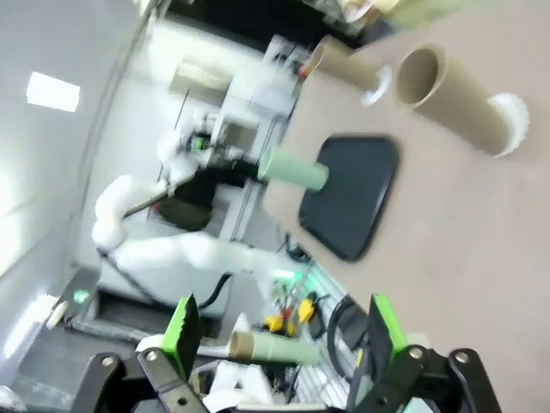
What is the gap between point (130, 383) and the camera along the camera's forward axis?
87 mm

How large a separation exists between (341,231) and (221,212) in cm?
395.3

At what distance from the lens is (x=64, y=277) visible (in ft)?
12.773

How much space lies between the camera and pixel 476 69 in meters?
0.385

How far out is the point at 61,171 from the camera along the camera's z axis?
313.0 centimetres

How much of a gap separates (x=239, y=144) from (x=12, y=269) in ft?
11.099

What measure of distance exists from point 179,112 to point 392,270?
13.752 ft

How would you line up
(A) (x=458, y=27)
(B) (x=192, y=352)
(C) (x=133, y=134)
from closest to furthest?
1. (B) (x=192, y=352)
2. (A) (x=458, y=27)
3. (C) (x=133, y=134)

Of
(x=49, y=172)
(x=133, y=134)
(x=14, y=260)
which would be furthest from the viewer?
(x=133, y=134)

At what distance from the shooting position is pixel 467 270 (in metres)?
0.344

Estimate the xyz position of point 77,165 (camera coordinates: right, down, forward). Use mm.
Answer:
(-2678, -660, 3563)

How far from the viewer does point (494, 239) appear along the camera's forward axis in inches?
12.43

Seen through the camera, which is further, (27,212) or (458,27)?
(27,212)

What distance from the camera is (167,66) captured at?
3866mm

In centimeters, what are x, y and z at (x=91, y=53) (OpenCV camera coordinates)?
(-217.8, -189.0, 285.4)

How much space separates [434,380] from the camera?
3.45 inches

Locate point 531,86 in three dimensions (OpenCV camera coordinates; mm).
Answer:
(338, -170, 285)

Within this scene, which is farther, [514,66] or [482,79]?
[482,79]

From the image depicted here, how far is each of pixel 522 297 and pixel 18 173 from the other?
11.038ft

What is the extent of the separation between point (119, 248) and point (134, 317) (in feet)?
14.272

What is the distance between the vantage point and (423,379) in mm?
89

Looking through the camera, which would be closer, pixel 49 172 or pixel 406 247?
pixel 406 247

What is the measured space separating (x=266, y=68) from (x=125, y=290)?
387.7cm
